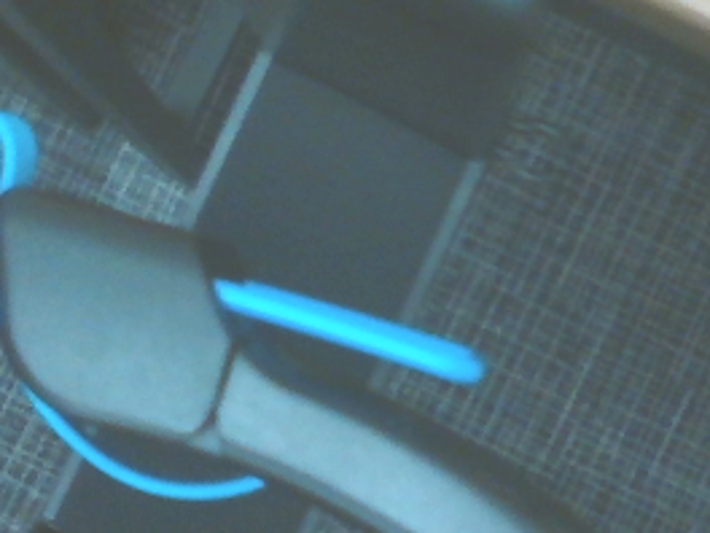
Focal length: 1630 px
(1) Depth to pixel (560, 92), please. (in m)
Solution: It's about 0.890 m away.
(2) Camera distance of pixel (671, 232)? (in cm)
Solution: 88.5 cm.
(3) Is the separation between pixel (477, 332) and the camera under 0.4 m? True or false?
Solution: false
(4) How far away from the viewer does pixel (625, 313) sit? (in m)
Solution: The camera is 0.884 m from pixel (625, 313).
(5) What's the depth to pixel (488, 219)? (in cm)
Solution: Around 89.0 cm.
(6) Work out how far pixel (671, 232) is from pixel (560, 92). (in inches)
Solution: They're about 3.8 in apart.
